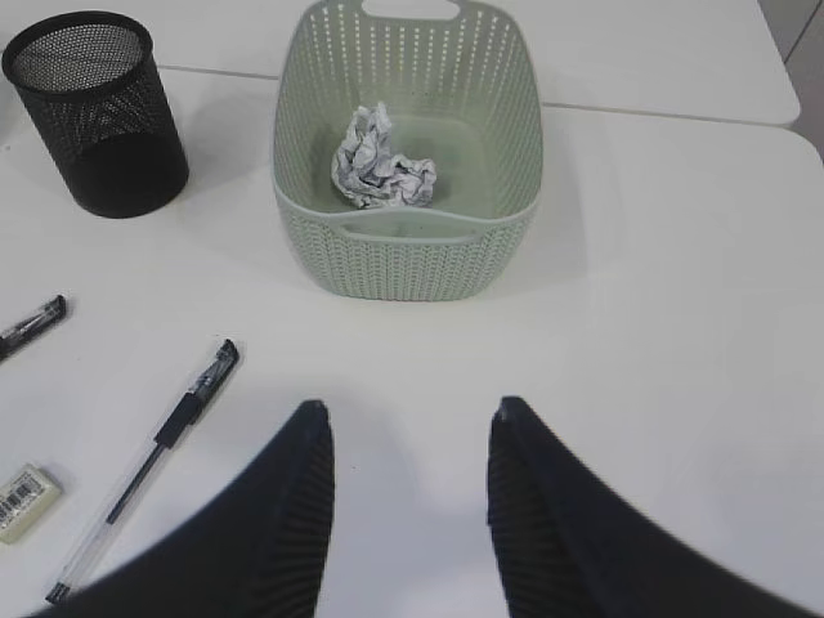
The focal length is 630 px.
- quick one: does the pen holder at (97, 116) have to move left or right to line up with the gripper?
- Right.
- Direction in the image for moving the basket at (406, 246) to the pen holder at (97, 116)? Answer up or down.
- Up.
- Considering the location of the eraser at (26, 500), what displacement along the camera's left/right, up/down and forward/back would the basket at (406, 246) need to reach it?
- 0.183 metres left, 0.124 metres down, 0.025 metres back.
